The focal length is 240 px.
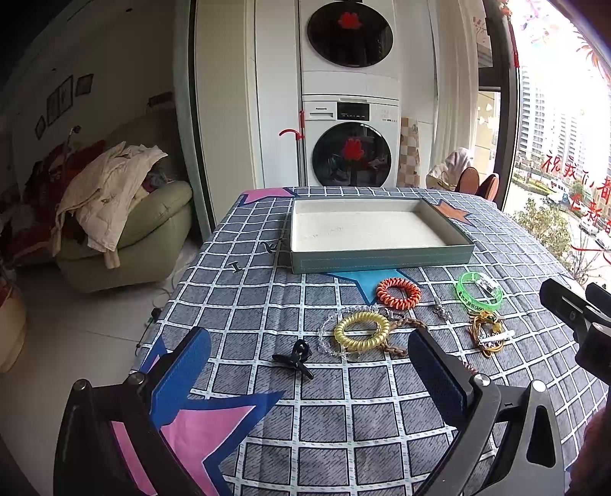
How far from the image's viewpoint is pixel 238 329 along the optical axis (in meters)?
0.25

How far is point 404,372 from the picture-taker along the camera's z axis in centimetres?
19.1

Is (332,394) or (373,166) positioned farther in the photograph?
(373,166)

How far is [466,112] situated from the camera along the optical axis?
34.74 inches

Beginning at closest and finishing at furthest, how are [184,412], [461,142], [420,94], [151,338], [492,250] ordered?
[184,412]
[151,338]
[492,250]
[461,142]
[420,94]

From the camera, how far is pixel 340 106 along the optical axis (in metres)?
1.13

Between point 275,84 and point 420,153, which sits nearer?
point 275,84

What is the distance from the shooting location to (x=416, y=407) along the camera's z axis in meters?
0.16

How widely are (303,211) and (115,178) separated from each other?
3.255ft

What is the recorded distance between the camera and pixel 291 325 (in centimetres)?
24.7

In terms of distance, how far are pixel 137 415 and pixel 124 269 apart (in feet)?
3.93

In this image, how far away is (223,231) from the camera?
43.7 centimetres

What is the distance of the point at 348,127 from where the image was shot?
1205mm

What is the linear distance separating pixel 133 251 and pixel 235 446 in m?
1.06

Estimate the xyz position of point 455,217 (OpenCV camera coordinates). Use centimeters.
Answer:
(34.8, -10.4, 47.5)

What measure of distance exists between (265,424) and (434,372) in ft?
0.48

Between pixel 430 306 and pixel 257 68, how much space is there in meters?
1.46

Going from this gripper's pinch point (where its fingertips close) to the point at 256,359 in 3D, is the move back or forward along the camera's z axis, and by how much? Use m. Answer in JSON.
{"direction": "forward", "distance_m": 0.080}

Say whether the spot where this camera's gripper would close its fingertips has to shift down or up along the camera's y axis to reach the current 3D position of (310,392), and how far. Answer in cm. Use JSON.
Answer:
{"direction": "down", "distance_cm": 7.9}

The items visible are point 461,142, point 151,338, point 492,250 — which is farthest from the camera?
point 461,142

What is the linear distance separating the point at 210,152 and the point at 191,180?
19.6 cm

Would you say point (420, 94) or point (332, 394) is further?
point (420, 94)

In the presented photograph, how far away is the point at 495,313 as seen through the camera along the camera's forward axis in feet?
0.76

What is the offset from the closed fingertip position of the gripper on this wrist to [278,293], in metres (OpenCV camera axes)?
(-0.037, 0.005, 0.158)

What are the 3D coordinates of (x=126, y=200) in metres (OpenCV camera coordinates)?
(-0.818, -0.272, 0.807)

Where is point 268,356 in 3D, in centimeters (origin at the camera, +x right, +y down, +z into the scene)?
(-3.9, 9.3, 21.5)

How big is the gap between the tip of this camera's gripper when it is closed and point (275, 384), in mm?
100
